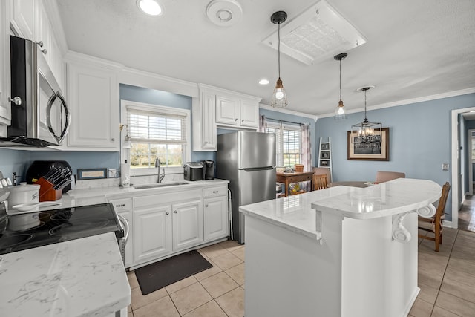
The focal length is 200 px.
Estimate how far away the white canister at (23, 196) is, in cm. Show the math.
Opposite edges: (7, 198), (39, 192)
Actual span ≈ 22.3 cm
Apparent span = √((39 − 7)² + (198 − 192)²) = 33 px
Distance = focal length × actual span ÷ apparent span = 200 × 22.3 ÷ 33 = 135.2 cm
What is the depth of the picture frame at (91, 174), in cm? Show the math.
Opposite edges: (76, 174), (107, 173)
Actual span ≈ 36.9 cm
Apparent span = √((107 − 76)² + (174 − 173)²) = 31 px
Distance = focal length × actual span ÷ apparent span = 200 × 36.9 ÷ 31 = 238.1 cm
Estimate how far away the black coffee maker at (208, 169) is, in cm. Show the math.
Opposite edges: (208, 160), (208, 179)
Actual span ≈ 31.4 cm
Apparent span = 179 − 160 = 19 px
Distance = focal length × actual span ÷ apparent span = 200 × 31.4 ÷ 19 = 330.5 cm
